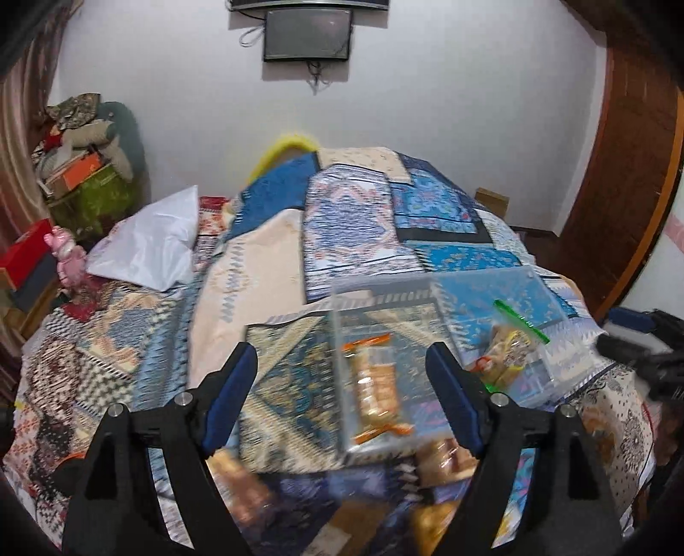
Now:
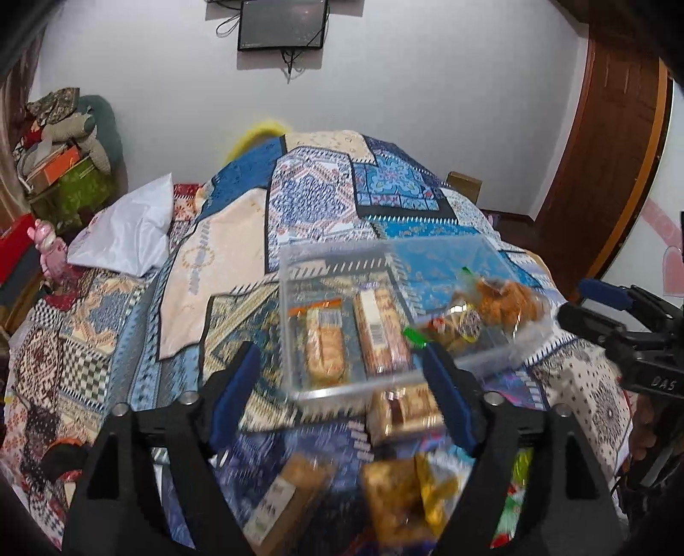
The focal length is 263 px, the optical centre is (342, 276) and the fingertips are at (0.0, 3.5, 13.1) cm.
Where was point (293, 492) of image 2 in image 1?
[346, 540]
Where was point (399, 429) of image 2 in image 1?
[455, 476]
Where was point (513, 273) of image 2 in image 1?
[551, 302]
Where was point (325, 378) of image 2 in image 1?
[377, 421]
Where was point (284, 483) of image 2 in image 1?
[336, 531]
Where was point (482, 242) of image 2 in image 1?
[524, 270]
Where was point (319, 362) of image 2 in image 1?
[371, 404]
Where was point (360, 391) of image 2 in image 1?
[414, 434]
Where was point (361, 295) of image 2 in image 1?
[408, 330]
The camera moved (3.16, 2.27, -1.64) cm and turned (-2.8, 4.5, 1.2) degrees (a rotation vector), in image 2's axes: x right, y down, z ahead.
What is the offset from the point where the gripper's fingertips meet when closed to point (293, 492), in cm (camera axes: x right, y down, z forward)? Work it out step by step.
In image 1: (346, 540)
Lens distortion: too large to triangulate
Depth by eye ≈ 13.6 cm
Right of the camera ≈ -3.5 cm
Down from the camera ≈ 15.1 cm
From the fingertips = (right, down, depth) - fingertips = (-3.5, 15.1, 13.6) - (0.0, 3.5, 13.1) = (-3.5, 11.6, 0.5) cm
Would the fingertips close on that exact spot? no
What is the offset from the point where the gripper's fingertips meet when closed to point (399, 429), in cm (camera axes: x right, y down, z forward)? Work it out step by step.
In image 1: (455, 476)
Lens distortion: too large to triangulate
Depth by eye ≈ 15.9 cm
Right of the camera ≈ 3.9 cm
Down from the camera ≈ 10.7 cm
From the fingertips = (right, down, depth) - fingertips = (3.9, 10.7, 15.9) - (0.0, 3.5, 13.1) = (3.9, 7.2, 2.8) cm
Would the fingertips close on that exact spot? no
